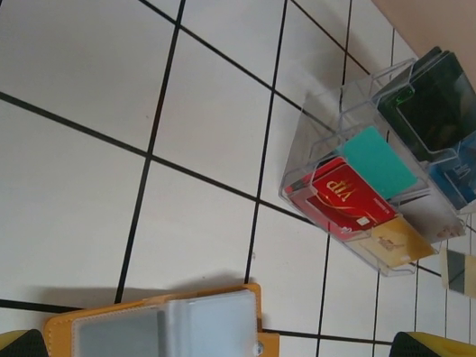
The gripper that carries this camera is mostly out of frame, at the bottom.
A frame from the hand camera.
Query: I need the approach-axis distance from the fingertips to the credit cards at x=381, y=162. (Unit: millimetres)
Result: I'd say 209 mm.
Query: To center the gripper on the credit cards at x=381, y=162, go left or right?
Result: Right for the credit cards at x=381, y=162.
